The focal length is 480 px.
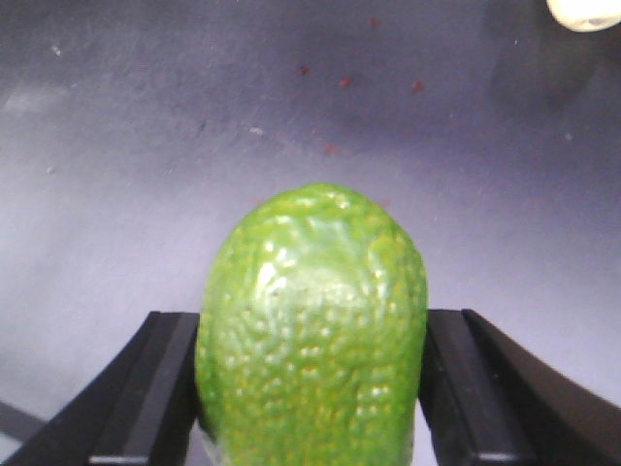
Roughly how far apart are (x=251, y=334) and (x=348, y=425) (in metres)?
0.026

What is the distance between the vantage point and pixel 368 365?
95mm

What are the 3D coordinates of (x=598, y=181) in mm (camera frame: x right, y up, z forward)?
(203, 25, 337)

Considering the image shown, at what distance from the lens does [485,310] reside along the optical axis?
321 mm

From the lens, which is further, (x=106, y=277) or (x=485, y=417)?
(x=106, y=277)

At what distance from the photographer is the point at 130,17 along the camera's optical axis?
18.00 inches

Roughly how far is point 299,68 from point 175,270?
19.7 cm

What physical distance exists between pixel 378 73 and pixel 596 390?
0.273 metres

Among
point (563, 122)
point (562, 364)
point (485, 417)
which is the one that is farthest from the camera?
point (563, 122)

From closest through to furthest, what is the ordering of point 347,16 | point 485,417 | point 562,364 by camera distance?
point 485,417
point 562,364
point 347,16

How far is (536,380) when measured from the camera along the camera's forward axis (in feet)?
0.278

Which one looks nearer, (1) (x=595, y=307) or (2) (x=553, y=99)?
(1) (x=595, y=307)

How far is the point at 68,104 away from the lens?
43.7cm

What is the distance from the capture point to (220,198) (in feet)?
1.267

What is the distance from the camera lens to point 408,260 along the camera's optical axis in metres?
0.105

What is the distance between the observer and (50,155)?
41.8 centimetres

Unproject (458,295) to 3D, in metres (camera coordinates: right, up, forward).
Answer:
(0.102, -0.054, 0.326)

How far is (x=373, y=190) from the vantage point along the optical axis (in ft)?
1.198

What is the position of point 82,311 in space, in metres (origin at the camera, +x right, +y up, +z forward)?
(-0.170, -0.071, 0.363)

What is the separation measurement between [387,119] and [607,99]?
6.34 inches

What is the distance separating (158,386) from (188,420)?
0.060ft

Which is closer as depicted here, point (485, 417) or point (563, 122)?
point (485, 417)
